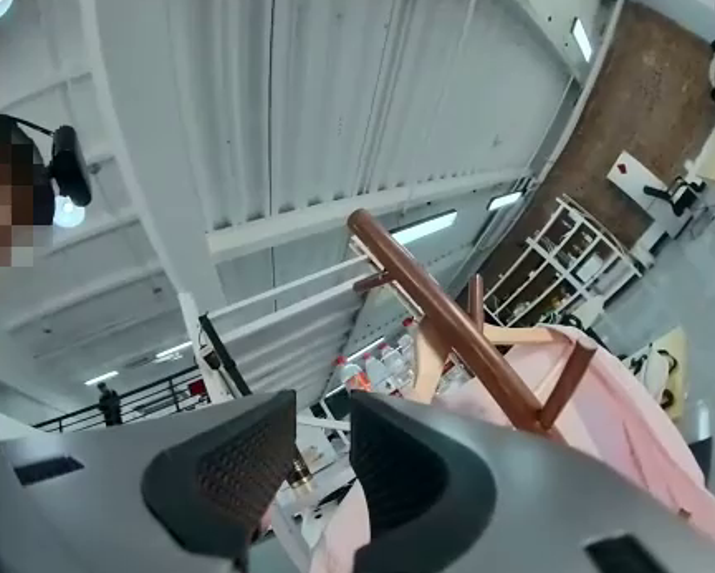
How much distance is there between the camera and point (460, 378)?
0.660 metres

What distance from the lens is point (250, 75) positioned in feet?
2.923

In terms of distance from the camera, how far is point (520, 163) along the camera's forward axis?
12.585ft

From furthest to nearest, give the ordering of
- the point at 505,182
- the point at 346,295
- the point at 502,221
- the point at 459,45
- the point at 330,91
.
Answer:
the point at 502,221 > the point at 505,182 > the point at 459,45 > the point at 330,91 > the point at 346,295

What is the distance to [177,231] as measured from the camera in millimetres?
1023

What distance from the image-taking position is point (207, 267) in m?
1.306

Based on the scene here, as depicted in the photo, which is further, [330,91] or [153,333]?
[153,333]

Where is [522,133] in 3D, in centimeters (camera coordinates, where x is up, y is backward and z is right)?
(220.0, -306.2, 253.2)

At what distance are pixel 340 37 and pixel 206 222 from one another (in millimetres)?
1346

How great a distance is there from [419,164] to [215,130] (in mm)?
1836

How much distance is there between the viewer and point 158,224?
3.035ft

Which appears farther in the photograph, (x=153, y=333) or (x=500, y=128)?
(x=153, y=333)

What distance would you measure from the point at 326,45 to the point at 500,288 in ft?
17.612

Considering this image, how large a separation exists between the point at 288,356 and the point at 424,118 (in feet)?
6.740

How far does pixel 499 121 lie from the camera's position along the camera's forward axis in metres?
2.474

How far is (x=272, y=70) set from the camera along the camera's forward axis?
93.0 centimetres

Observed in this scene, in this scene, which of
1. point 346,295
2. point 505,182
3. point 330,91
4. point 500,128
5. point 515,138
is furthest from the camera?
point 505,182

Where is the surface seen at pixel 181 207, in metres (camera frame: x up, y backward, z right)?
(0.357, -0.953, -0.812)

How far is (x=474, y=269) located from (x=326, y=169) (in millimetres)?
4595

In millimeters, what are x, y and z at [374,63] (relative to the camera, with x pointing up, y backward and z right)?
(1350, -1206, 148)

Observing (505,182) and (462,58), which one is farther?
(505,182)

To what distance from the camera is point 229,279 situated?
5.973 feet

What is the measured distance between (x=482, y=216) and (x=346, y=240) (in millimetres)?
3154
